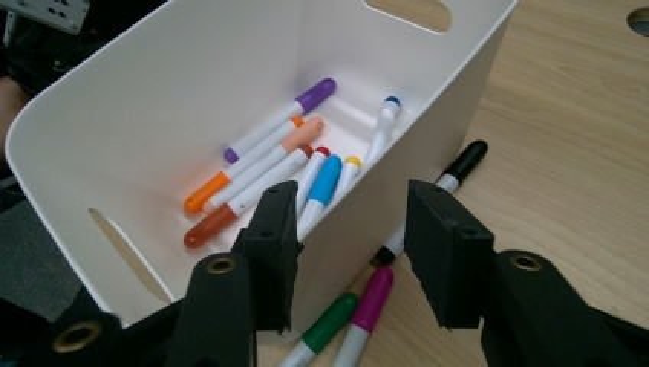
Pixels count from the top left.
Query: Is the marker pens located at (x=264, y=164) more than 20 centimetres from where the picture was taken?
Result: Yes
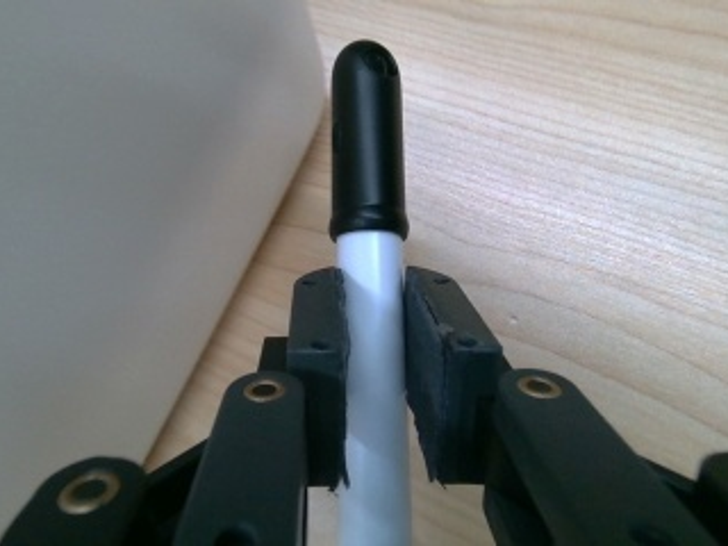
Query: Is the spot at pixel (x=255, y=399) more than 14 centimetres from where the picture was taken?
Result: No
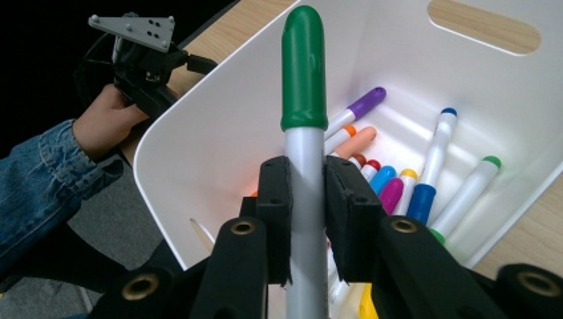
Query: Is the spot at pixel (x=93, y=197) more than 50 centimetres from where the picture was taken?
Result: Yes
